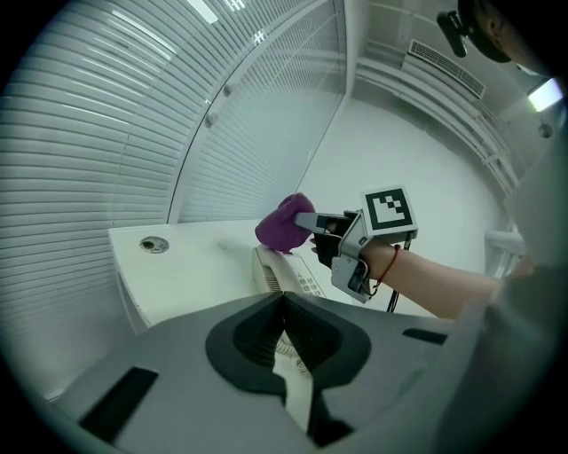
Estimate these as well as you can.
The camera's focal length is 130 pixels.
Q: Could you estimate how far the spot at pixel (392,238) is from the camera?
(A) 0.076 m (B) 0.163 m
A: B
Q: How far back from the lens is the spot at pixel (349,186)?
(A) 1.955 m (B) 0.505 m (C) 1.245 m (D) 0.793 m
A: C
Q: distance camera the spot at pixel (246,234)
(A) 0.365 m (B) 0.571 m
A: B
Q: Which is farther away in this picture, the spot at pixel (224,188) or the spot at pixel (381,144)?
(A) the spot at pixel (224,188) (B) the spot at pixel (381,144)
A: B
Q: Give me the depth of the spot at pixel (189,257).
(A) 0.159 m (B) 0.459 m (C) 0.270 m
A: C
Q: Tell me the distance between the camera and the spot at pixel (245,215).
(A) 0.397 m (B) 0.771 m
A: B
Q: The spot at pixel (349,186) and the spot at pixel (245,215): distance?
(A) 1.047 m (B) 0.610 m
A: A
